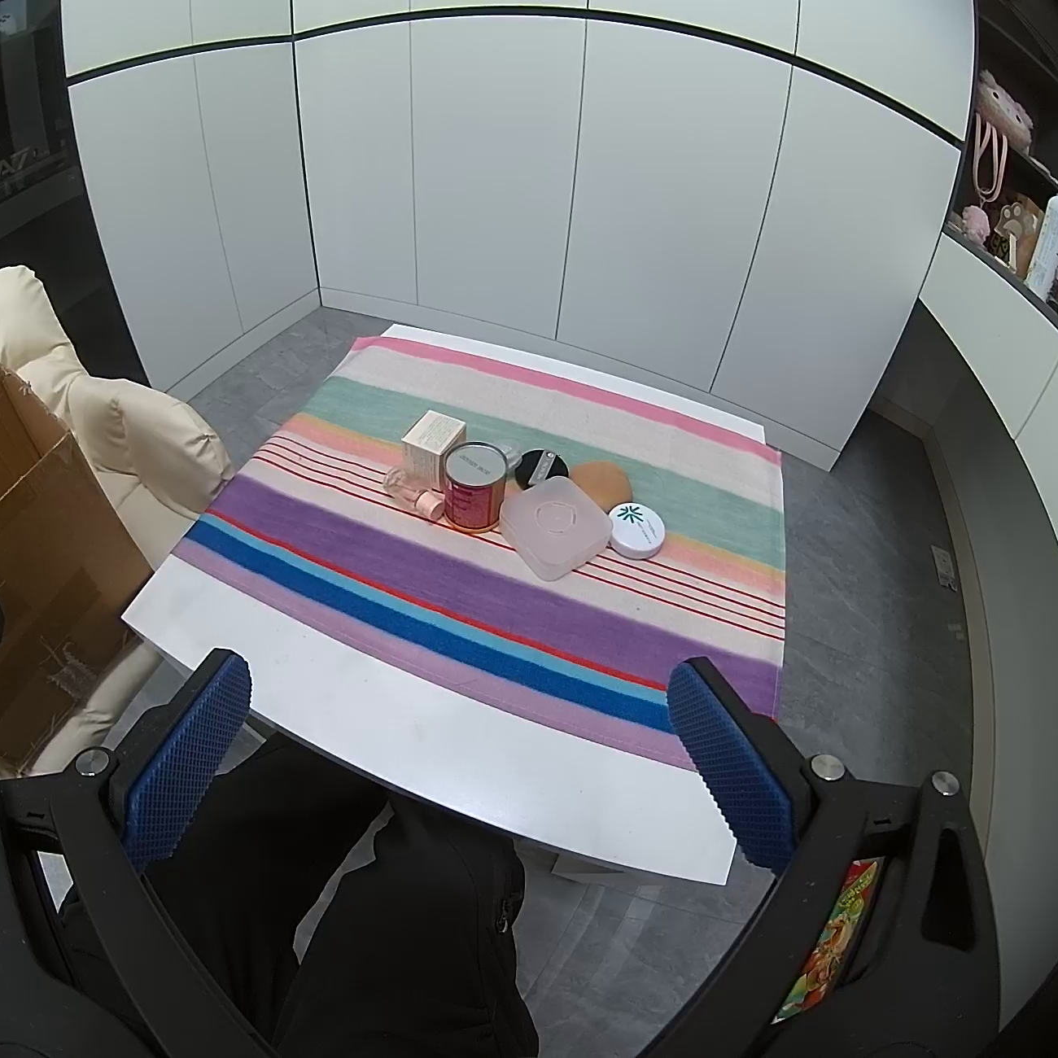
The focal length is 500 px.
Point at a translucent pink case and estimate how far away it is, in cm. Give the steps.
Location: (553, 527)
Edges: (528, 488), (584, 565)
Size in pixels = sqrt((584 - 528)^2 + (565 - 488)^2) = 95 px
Real size ≈ 8.5 cm
Distance = focal length * real size / size in pixels = 500 * 8.5 / 95 = 44.7 cm
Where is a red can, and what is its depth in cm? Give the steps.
Location: (474, 489)
Edges: (466, 530), (480, 441)
Size in pixels = sqrt((480 - 466)^2 + (530 - 441)^2) = 90 px
Real size ≈ 7.9 cm
Distance = focal length * real size / size in pixels = 500 * 7.9 / 90 = 43.9 cm
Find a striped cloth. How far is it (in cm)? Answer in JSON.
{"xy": [373, 570], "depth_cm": 42.4}
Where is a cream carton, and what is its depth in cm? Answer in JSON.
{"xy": [431, 442], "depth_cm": 45.5}
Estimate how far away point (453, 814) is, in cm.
30.1
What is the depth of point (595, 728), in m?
0.333
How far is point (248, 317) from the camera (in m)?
1.434
